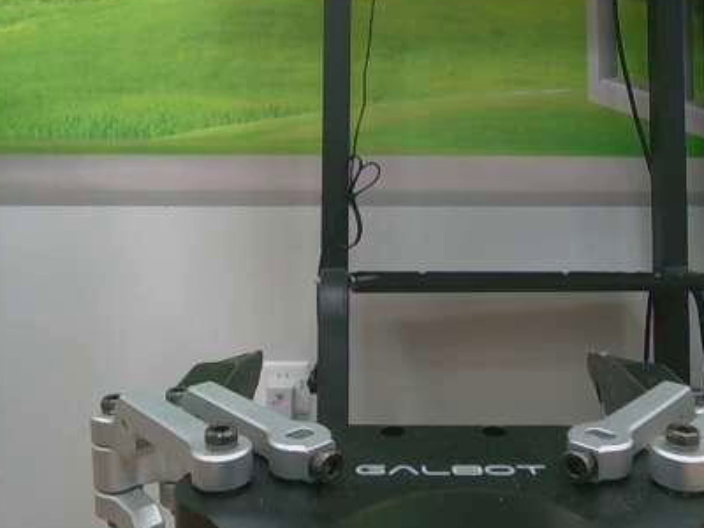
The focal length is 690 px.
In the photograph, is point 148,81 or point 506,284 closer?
point 506,284

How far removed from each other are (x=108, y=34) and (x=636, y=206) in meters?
0.931

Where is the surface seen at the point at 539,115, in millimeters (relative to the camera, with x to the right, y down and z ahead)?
(316, -250, 1131)

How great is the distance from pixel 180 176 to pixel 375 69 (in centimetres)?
36.9

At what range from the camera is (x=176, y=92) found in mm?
1143

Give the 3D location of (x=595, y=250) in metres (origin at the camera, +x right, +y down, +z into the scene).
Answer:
(0.410, -0.022, 1.139)

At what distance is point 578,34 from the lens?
1125 mm

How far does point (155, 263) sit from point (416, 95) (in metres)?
0.511

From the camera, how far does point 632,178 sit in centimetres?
113.1

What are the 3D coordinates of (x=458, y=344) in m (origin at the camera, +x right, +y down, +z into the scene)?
(0.177, 0.132, 1.150)

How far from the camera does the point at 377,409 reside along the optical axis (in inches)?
45.58

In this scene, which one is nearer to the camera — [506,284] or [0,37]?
[506,284]

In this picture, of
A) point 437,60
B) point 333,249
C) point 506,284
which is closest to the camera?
point 506,284

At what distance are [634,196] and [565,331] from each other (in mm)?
257

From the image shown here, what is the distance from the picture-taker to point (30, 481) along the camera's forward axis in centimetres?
117.3

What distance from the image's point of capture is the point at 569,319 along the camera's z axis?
3.750 ft

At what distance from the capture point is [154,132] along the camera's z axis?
3.762 feet

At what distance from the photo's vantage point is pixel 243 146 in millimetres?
1145

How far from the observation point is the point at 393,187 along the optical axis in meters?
1.142

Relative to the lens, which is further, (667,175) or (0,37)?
(0,37)

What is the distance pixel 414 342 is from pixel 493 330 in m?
0.133

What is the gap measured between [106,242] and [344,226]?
1.373 feet

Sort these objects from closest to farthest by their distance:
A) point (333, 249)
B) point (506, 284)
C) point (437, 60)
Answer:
point (506, 284) → point (333, 249) → point (437, 60)
